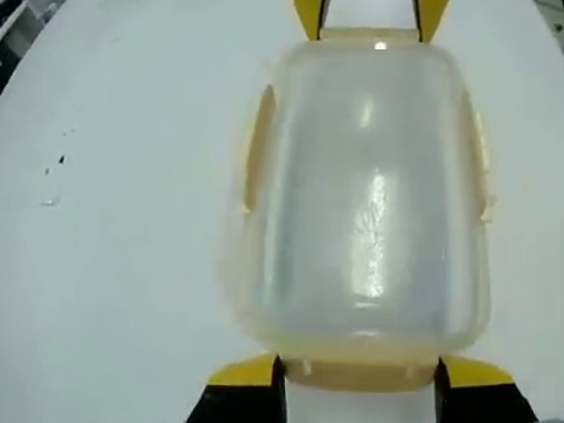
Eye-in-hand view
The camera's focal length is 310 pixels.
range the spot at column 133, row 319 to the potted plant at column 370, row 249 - potted plant not found
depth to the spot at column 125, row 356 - 21.2cm
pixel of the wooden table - wooden table not visible
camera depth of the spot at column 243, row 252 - 21.3cm
